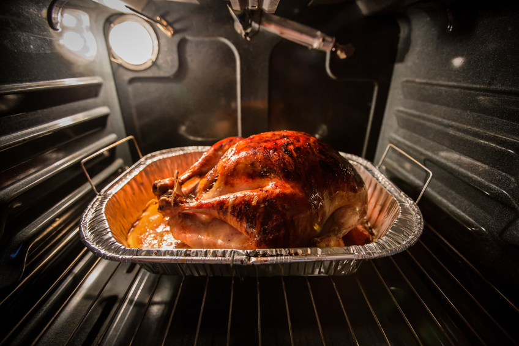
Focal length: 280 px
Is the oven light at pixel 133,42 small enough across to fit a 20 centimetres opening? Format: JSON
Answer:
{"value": true}
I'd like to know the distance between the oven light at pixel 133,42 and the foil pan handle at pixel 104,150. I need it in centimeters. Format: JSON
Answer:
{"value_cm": 23.5}
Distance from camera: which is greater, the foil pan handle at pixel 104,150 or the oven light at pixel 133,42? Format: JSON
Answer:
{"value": "oven light"}
